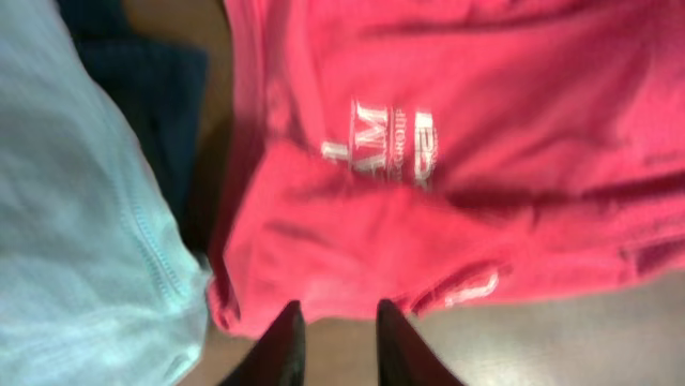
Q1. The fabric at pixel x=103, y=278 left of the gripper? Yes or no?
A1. yes

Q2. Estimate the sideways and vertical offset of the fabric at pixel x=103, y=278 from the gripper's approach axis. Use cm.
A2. left by 10.2 cm, down by 2.4 cm

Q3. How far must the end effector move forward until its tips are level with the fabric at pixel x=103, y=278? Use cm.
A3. 4.4 cm

